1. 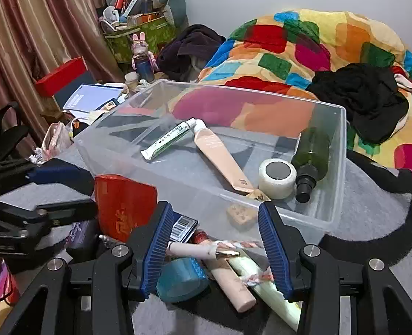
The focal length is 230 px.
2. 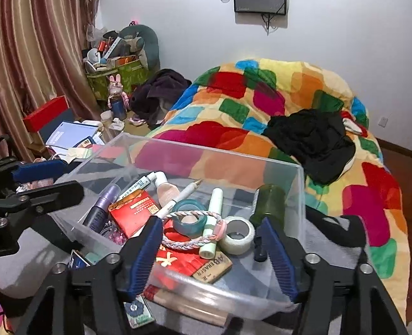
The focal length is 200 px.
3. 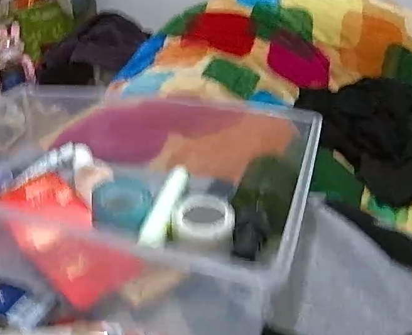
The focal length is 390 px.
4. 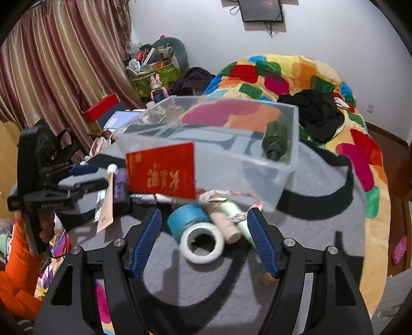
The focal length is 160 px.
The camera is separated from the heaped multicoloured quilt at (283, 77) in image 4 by 0.637 metres.
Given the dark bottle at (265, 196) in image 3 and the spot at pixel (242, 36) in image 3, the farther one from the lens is the spot at pixel (242, 36) in image 3.
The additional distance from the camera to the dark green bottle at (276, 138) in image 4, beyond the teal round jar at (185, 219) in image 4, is 0.073 metres.
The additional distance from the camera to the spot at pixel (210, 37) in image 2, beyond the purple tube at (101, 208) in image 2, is 1.194 metres.
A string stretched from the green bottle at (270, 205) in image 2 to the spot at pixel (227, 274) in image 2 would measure 0.088 metres.
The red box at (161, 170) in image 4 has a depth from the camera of 0.171 metres.
